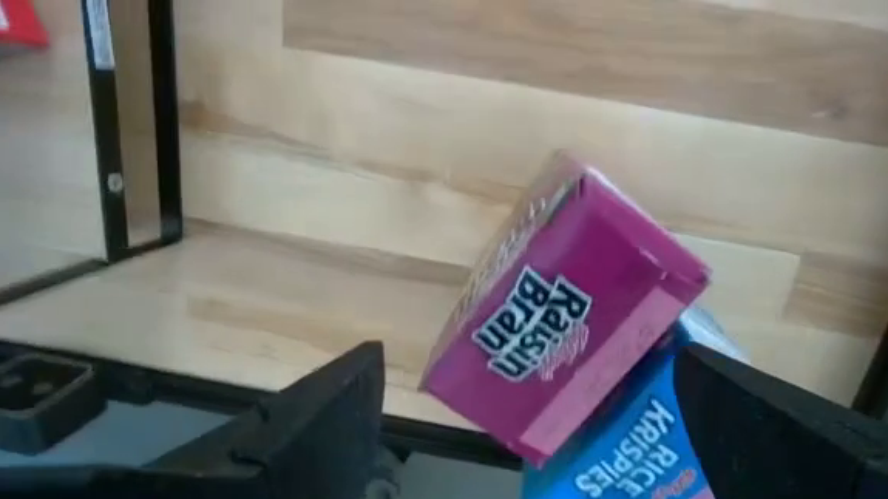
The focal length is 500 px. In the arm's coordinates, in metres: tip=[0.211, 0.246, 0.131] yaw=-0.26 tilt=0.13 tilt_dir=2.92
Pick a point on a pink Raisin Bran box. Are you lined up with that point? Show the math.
Pink Raisin Bran box: at (510, 348)
Where the gripper would land: (540, 323)
Gap right in the image: about -0.007 m
Gap up in the image: about -0.007 m
Image right, in the arm's axes = (cos(yaw), sin(yaw)) = (cos(-0.26), sin(-0.26)) = (0.966, -0.257)
Image up, in the arm's axes = (-sin(yaw), cos(yaw)) = (0.257, 0.966)
Move = gap right * image right + gap up * image up = -0.007 * (0.966, -0.257) + (-0.007) * (0.257, 0.966) = (-0.009, -0.005) m
New position = tip + move = (0.211, 0.246) + (-0.009, -0.005) = (0.202, 0.241) m
Length of the move = sqrt((-0.009)^2 + (-0.005)^2) = 0.010 m
Lined up (within 0.02 m)? 0.010 < 0.02, so yes
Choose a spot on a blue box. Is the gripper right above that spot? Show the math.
Blue box: at (618, 462)
Where the gripper would land: (540, 323)
Gap right in the image: about 0.023 m
Gap up in the image: about -0.038 m
Image right, in the arm's axes = (cos(yaw), sin(yaw)) = (cos(-0.26), sin(-0.26)) = (0.966, -0.257)
Image up, in the arm's axes = (-sin(yaw), cos(yaw)) = (0.257, 0.966)
Move = gap right * image right + gap up * image up = 0.023 * (0.966, -0.257) + (-0.038) * (0.257, 0.966) = (0.012, -0.043) m
New position = tip + move = (0.211, 0.246) + (0.012, -0.043) = (0.223, 0.203) m
Length of the move = sqrt(0.012^2 + (-0.043)^2) = 0.045 m
Lined up (within 0.02 m)? 0.045 >= 0.02, so no
